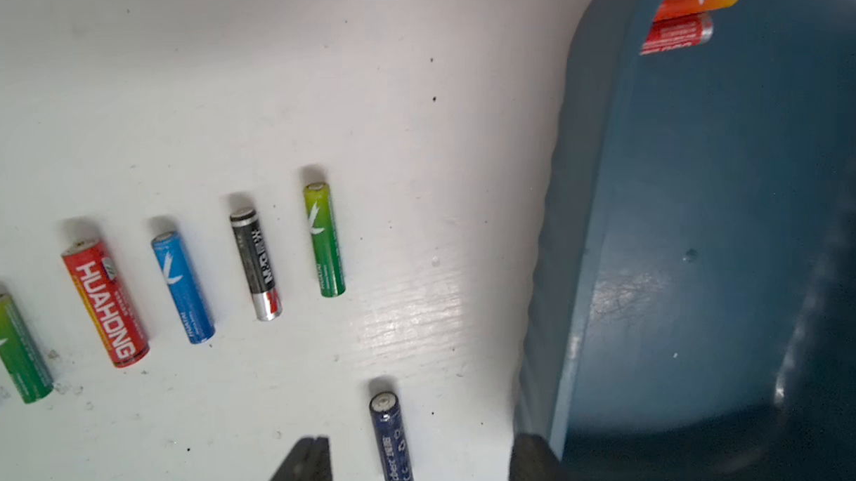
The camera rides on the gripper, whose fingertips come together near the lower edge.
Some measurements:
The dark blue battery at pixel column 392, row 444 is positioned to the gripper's left.
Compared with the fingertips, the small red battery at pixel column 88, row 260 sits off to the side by 125 millimeters left.
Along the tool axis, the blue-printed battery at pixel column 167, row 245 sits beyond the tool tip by 88 millimeters.
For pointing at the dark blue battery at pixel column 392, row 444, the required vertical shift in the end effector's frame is down.
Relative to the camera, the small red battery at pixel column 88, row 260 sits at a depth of 174 millimeters.
